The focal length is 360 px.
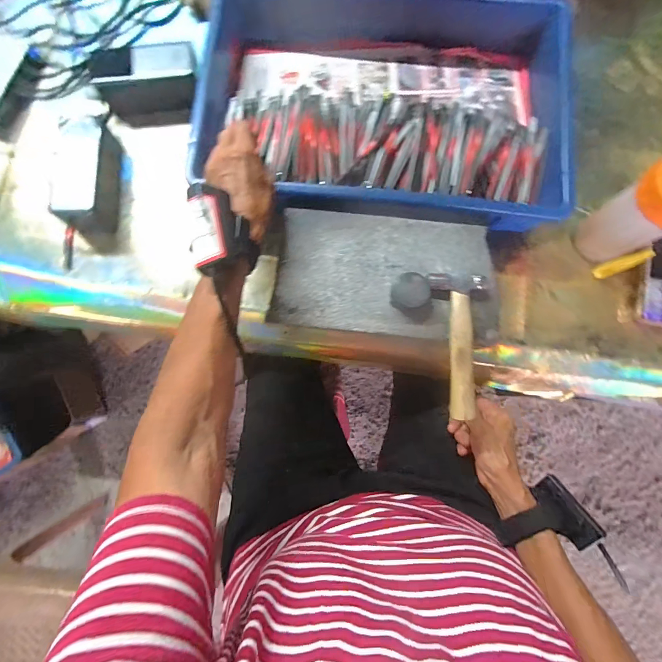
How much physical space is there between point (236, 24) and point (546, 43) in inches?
15.32

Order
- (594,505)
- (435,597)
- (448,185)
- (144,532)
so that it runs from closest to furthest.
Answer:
1. (144,532)
2. (435,597)
3. (448,185)
4. (594,505)

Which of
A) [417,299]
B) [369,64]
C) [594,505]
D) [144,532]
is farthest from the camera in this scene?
[594,505]

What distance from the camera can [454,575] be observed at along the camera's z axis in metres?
0.271

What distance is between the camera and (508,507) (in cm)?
38.0

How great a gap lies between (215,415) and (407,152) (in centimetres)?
34.7

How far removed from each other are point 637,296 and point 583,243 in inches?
3.54

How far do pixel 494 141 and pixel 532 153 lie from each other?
55 millimetres

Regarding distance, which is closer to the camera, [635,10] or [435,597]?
[435,597]

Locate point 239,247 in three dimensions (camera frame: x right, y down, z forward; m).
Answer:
(-0.078, -0.072, 0.304)

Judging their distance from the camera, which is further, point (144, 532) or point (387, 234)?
point (387, 234)

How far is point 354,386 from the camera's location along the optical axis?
37.63 inches

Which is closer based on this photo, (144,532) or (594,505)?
(144,532)

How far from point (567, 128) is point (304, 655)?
53.4 cm

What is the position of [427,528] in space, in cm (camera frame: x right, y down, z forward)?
(8.7, 17.8, 32.3)

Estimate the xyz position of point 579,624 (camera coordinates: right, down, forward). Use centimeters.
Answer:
(21.1, 24.9, 30.6)

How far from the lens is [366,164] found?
0.408m

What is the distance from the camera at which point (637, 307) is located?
1.424 ft

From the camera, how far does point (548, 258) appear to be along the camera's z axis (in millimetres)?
456

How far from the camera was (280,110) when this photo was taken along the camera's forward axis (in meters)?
0.409

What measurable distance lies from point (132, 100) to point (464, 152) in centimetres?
44.0

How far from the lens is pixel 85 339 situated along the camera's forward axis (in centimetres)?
85.3

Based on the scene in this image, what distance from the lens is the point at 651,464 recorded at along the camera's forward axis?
0.925 metres
